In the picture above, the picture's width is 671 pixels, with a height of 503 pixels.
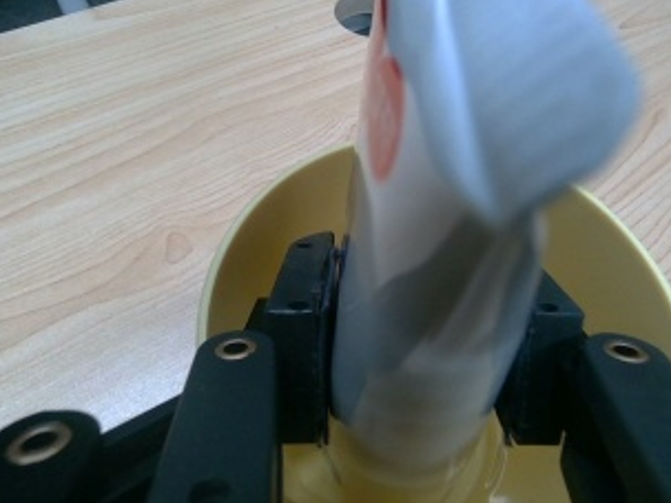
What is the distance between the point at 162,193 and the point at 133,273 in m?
0.04

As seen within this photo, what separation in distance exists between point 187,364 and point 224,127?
4.70 inches

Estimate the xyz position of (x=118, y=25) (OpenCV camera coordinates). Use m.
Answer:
(-0.124, -0.130, 0.278)

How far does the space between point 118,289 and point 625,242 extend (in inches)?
7.05

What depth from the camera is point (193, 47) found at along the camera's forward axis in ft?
0.89

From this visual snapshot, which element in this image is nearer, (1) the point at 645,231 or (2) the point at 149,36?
(1) the point at 645,231

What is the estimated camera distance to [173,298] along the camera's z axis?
0.634 ft

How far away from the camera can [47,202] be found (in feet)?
0.70

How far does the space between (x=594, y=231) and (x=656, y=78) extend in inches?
10.08

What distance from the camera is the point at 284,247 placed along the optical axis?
0.10 meters

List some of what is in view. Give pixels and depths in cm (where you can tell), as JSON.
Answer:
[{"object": "white tube", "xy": [450, 167]}, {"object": "yellow mug", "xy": [625, 271], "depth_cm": 7.8}]

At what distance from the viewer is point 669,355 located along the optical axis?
7.0cm

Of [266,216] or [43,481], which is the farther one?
[266,216]

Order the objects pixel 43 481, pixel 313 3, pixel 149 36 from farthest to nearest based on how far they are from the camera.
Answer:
pixel 313 3 → pixel 149 36 → pixel 43 481

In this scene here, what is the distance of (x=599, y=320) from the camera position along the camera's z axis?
8.5cm

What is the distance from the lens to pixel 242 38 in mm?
275

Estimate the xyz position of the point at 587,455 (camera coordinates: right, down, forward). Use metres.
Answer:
(0.035, 0.029, 0.066)

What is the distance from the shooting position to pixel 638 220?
8.61 inches
